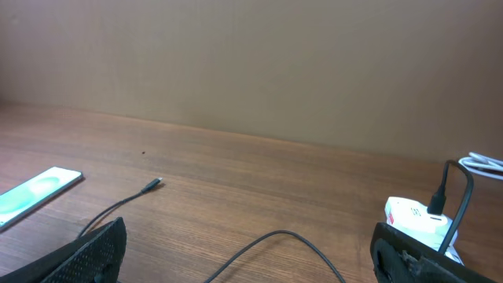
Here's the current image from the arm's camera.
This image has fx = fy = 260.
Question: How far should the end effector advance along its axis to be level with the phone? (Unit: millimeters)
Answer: 236

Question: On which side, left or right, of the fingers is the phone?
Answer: left

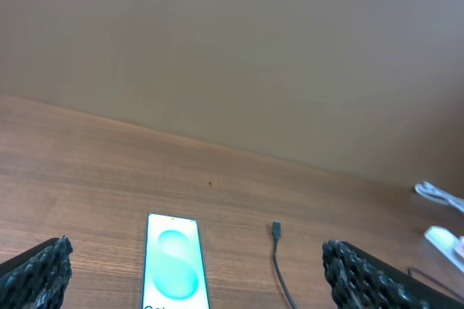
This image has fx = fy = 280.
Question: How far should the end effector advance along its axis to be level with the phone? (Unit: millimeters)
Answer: 135

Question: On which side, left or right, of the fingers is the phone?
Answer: left

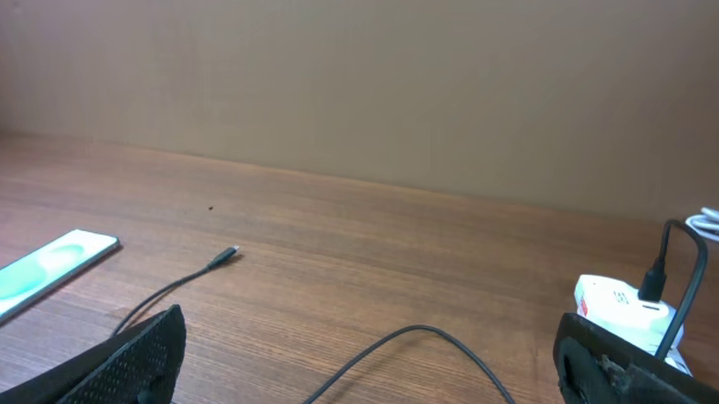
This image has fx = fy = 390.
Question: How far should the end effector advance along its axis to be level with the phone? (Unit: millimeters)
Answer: 239

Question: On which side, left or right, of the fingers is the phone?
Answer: left

